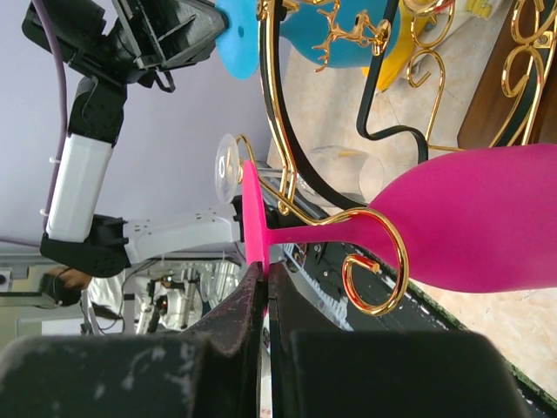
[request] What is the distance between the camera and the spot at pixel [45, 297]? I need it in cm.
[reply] 84.9
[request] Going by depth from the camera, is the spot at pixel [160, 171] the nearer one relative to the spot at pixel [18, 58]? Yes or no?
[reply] No
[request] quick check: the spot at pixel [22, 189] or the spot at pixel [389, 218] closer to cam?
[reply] spot at pixel [389, 218]
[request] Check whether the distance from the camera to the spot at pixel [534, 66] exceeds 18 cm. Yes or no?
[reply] Yes
